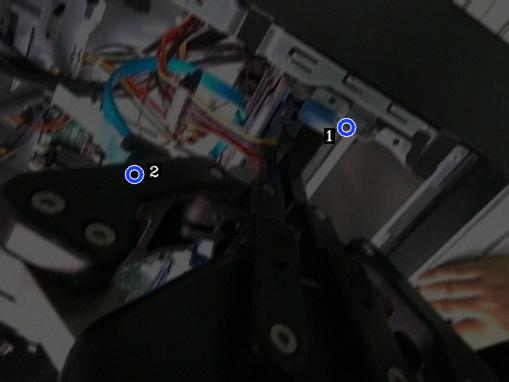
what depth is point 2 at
0.090 m

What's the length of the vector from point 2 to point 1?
0.103 m

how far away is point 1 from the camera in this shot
0.158 m

